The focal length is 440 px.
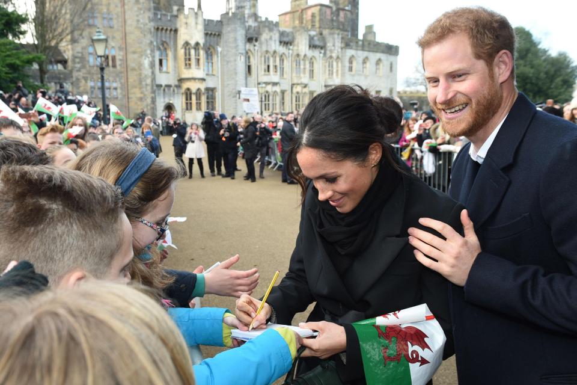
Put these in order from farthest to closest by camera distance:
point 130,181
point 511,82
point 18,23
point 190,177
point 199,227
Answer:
point 18,23, point 190,177, point 199,227, point 130,181, point 511,82

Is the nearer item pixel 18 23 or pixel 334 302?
pixel 334 302

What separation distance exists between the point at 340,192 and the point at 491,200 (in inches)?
25.5

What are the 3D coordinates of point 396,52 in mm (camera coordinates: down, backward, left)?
(-20376, -64188, -15731)

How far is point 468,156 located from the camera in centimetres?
219

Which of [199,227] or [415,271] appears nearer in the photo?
[415,271]

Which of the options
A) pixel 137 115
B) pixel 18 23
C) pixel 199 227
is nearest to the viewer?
pixel 199 227

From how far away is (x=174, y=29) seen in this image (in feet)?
143

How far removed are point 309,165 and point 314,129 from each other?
0.17 m

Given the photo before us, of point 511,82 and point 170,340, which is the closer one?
point 170,340

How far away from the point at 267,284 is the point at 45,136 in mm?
3533

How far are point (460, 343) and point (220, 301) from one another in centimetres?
382

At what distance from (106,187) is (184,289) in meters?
1.35

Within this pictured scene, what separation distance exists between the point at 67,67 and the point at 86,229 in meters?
43.3

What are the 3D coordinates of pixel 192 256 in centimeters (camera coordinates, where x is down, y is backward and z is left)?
(101, -698, 152)

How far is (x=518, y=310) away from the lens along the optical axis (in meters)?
1.61

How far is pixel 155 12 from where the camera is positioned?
139ft

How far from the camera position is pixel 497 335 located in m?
1.81

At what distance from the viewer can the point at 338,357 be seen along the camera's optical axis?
1929 millimetres

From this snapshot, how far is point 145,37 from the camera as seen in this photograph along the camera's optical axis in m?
39.9

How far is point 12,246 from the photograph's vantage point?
4.25 feet

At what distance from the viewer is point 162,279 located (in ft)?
7.73

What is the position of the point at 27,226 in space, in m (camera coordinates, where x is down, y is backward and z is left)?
(0.10, -1.31, 0.78)
